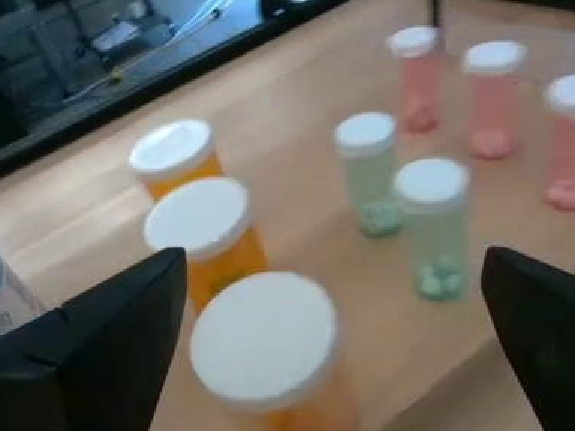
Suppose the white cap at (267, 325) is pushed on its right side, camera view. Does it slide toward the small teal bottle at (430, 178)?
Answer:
no
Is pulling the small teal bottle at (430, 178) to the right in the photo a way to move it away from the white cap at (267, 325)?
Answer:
yes
